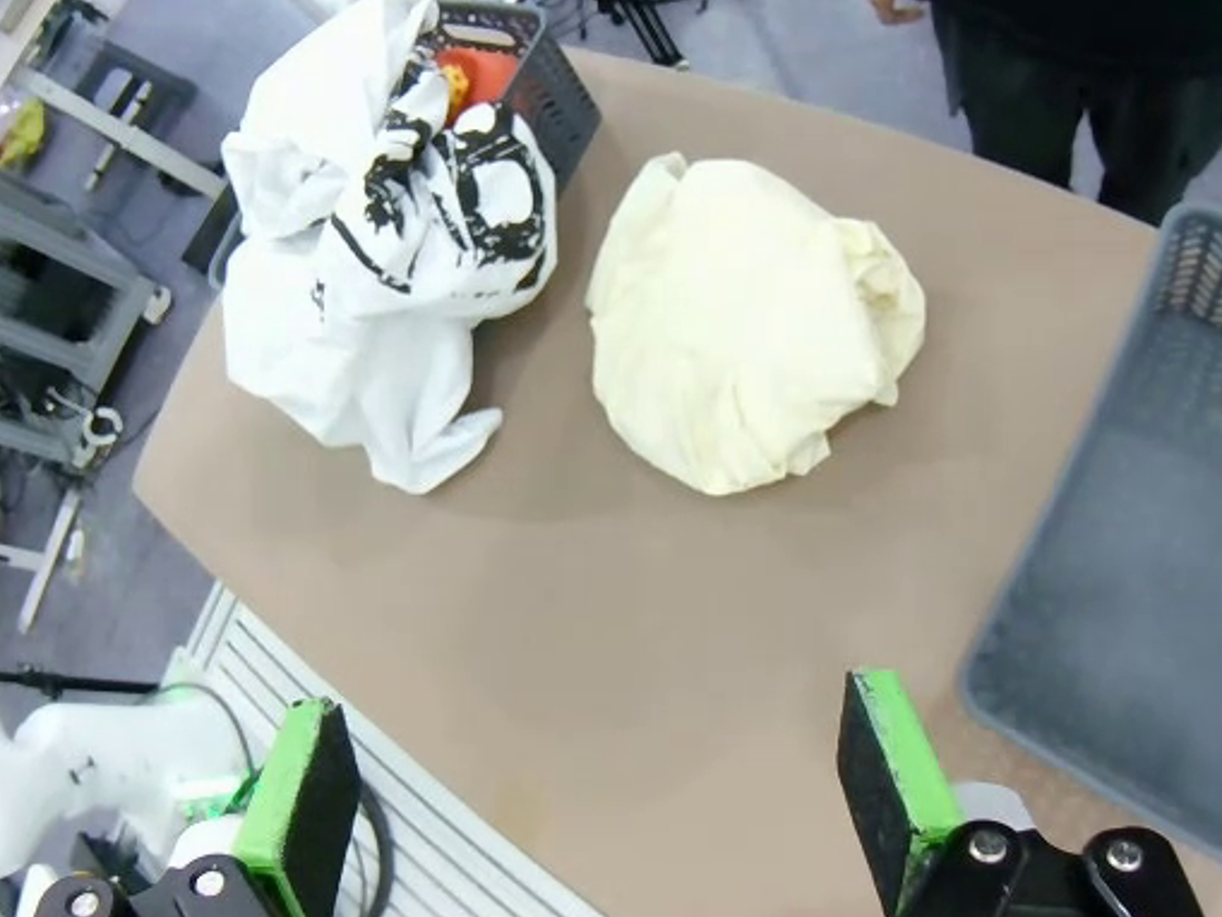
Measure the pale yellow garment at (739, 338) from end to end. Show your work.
True span ≈ 20.5 cm
Edges: (672, 474), (808, 201)
Span in pixels = √((808 − 672)² + (474 − 201)²) = 305 px
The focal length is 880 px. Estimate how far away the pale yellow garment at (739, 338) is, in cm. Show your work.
Distance from the camera = focal length × true span / span in pixels = 880 × 20.5 / 305 = 59.1 cm
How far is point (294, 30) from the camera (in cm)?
237.3
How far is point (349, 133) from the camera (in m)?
0.513
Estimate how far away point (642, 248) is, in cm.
59.6
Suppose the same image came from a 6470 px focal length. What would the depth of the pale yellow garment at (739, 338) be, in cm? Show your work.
Distance from the camera = focal length × true span / span in pixels = 6470 × 20.5 / 305 = 434.9 cm
